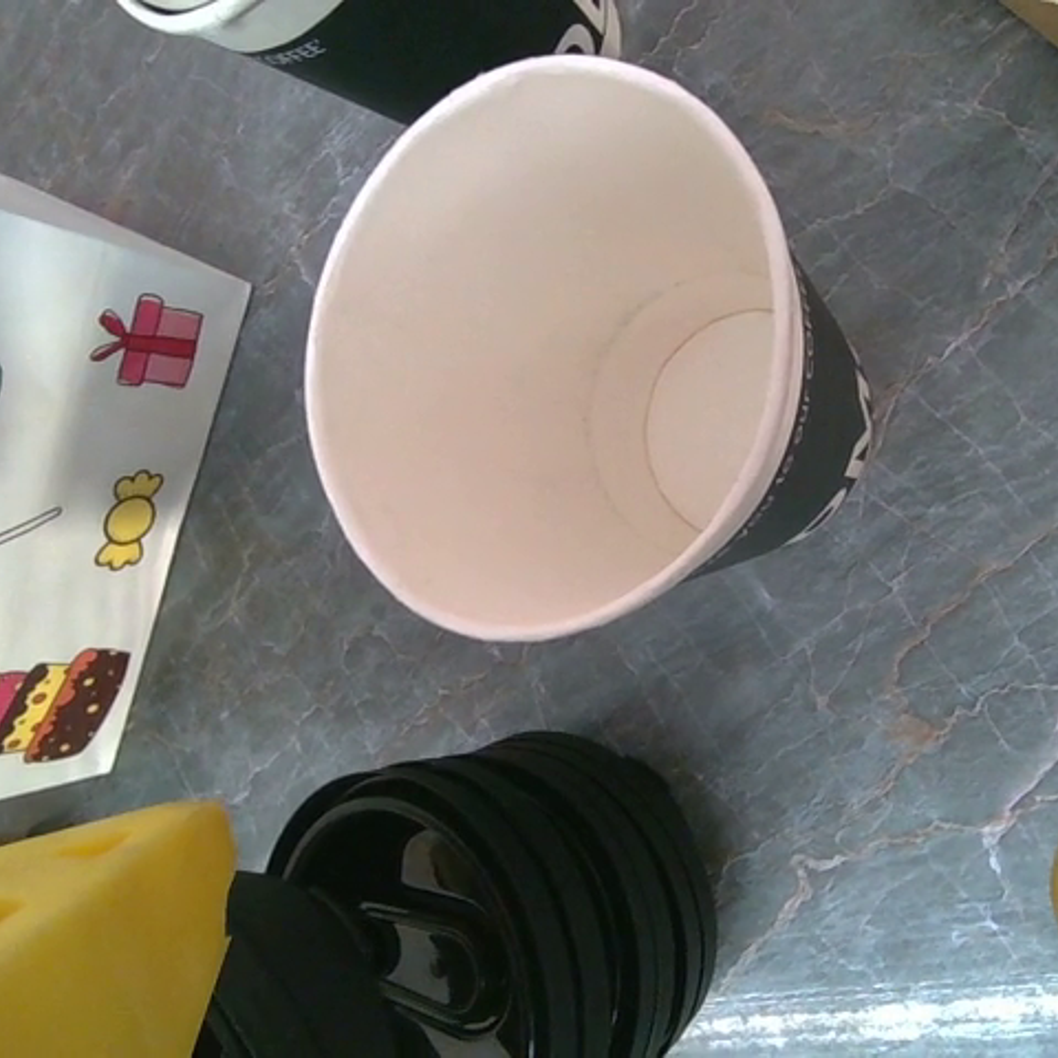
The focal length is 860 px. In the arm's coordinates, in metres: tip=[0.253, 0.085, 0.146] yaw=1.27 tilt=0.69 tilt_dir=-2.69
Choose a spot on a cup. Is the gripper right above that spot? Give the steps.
Cup: at (547, 353)
Going straight down, the gripper lands at: (914, 683)
Error right in the image: about -0.063 m
Error up in the image: about 0.075 m
Image right, in the arm's axes = (cos(yaw), sin(yaw)) = (cos(1.27), sin(1.27)) = (0.296, 0.955)
Image up, in the arm's axes = (-sin(yaw), cos(yaw)) = (-0.955, 0.296)
Move = error right * image right + error up * image up = -0.063 * (0.296, 0.955) + 0.075 * (-0.955, 0.296) = (-0.090, -0.038) m
Goal = tip + move = (0.253, 0.085) + (-0.090, -0.038) = (0.163, 0.047) m
Distance to move = sqrt((-0.090)^2 + (-0.038)^2) = 0.098 m
Lined up (within 0.02 m)? 0.098 >= 0.02, so no
